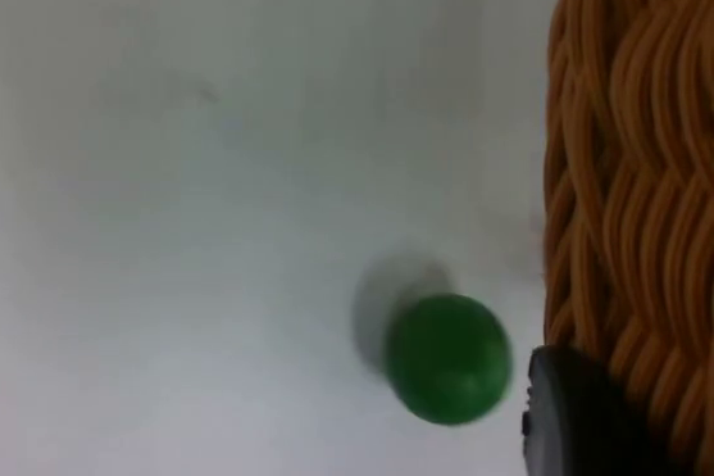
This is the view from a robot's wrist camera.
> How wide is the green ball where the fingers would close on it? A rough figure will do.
My estimate is 4 centimeters.
